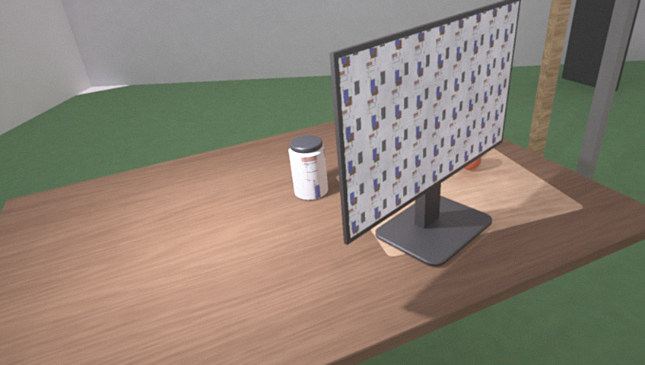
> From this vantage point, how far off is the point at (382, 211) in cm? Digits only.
77.8
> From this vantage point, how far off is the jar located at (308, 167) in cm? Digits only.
103.4
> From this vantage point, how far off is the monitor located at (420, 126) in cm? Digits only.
77.6
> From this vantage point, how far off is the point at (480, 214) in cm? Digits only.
95.5
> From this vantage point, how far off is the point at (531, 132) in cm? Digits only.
244.3
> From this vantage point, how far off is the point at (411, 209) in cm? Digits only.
99.3
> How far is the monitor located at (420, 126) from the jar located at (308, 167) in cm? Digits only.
33.8
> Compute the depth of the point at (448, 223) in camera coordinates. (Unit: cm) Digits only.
93.3
